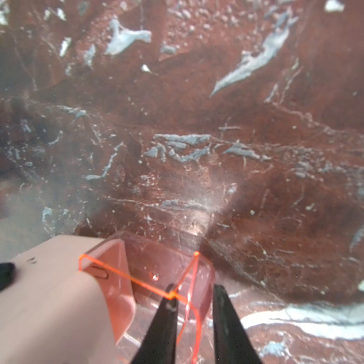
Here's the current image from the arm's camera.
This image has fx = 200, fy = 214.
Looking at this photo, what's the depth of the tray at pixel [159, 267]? About 118 millimetres.
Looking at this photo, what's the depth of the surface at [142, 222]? About 121 millimetres.
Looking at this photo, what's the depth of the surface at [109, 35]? About 100 millimetres.
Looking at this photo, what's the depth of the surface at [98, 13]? About 100 millimetres.
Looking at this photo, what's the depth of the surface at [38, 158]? About 144 millimetres.
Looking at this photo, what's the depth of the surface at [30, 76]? About 129 millimetres.
